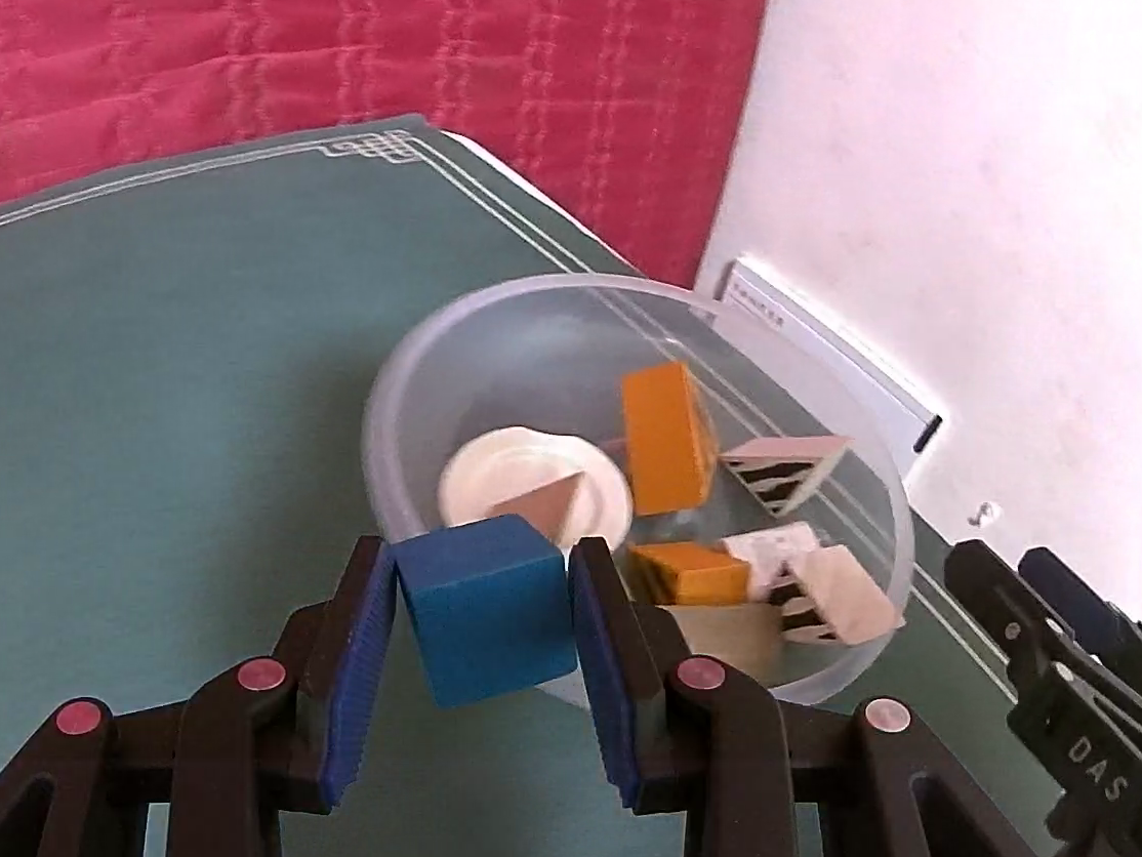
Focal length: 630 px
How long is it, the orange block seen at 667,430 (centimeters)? approx. 6 cm
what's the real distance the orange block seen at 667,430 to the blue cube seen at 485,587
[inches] approx. 6 in
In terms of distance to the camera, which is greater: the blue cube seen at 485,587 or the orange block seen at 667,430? the orange block
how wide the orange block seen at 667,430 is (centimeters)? approx. 4 cm
